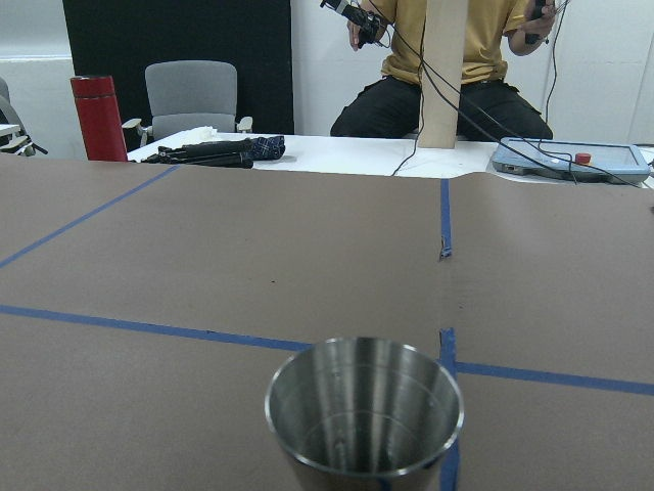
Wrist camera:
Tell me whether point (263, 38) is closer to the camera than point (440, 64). No.
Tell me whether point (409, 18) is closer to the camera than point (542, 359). No.
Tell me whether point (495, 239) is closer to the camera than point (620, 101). Yes.
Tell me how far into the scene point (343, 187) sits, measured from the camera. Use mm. Approximately 628 mm.
